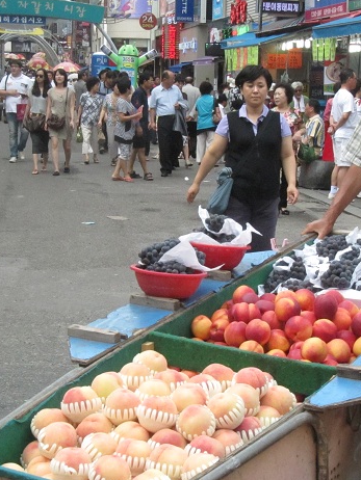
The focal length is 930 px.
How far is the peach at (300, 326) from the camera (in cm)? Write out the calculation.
Edges: (284, 328), (312, 328)
True size ≈ 10.9 cm
Size in the image = 312 - 284 = 28 px
Distance from the camera = focal length × true size / size in the image = 930 × 10.9 / 28 = 362.0 cm
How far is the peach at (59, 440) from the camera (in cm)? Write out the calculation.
Edges: (38, 447), (75, 429)
True size ≈ 12.3 cm
Size in the image = √((75 - 38)² + (447 - 429)²) = 41 px
Distance from the camera = focal length × true size / size in the image = 930 × 12.3 / 41 = 279.0 cm
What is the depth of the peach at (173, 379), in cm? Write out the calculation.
Edges: (153, 377), (188, 379)
True size ≈ 11.9 cm
Size in the image = √((188 - 153)² + (379 - 377)²) = 35 px
Distance from the camera = focal length × true size / size in the image = 930 × 11.9 / 35 = 316.2 cm
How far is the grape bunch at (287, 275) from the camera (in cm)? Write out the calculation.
Edges: (263, 286), (306, 286)
True size ≈ 19.3 cm
Size in the image = 306 - 263 = 43 px
Distance from the camera = focal length × true size / size in the image = 930 × 19.3 / 43 = 417.4 cm
